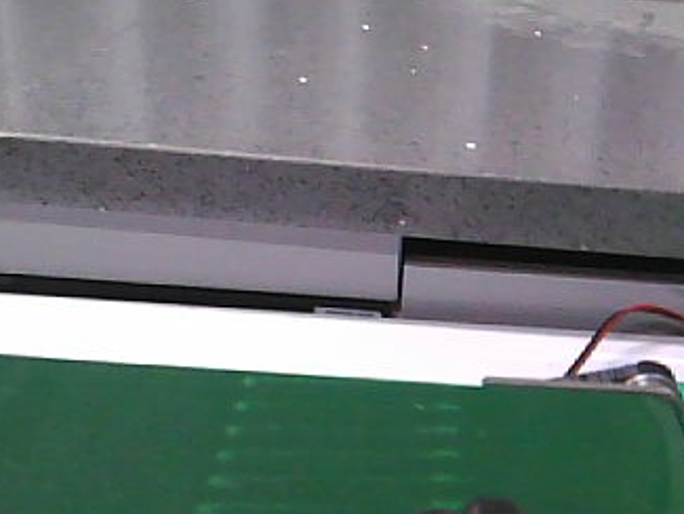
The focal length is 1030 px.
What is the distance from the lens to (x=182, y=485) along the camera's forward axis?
13.18 inches

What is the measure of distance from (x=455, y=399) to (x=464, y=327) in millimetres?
200

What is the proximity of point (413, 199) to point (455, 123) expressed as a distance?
100 millimetres

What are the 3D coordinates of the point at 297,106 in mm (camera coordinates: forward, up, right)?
(640, 91, -26)

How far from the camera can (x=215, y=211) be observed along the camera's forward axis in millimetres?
559

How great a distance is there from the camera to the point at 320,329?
1.885 feet

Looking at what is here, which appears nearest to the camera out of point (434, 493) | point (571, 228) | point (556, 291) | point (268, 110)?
point (434, 493)

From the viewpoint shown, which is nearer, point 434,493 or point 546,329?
point 434,493

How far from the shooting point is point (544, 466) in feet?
1.134

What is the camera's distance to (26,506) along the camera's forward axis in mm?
325

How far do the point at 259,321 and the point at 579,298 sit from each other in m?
0.180

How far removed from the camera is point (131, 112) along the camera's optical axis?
606 mm

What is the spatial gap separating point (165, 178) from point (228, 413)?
21.1 cm

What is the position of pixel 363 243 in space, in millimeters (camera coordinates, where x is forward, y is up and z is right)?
(578, 8, 12)

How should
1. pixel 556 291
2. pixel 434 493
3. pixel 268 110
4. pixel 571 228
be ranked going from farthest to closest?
pixel 268 110 > pixel 556 291 > pixel 571 228 > pixel 434 493

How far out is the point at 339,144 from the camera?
0.573 metres

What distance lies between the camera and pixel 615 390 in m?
0.389

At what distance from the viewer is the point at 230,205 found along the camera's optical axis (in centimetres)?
55.6

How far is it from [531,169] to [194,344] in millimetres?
202

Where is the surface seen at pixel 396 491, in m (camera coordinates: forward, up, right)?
(0.332, -0.076, 0.018)

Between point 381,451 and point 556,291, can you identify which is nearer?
point 381,451

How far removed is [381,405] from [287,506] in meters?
0.067

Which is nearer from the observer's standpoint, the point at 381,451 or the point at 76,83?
the point at 381,451
